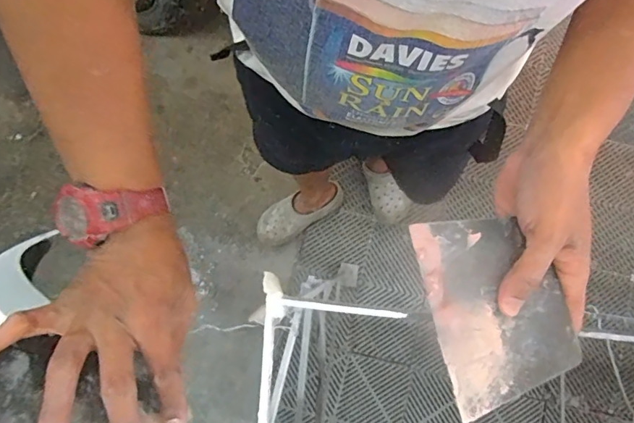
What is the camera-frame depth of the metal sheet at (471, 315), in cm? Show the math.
Edges: (421, 222), (479, 419)
Actual size parallel to the image plane ≈ 15.2 cm
Size in the image = √((479 − 421)² + (419 − 222)²) = 205 px
Focal length ≈ 450 px
Distance from the camera = focal length × actual size ÷ size in the image = 450 × 15.2 ÷ 205 = 33.4 cm
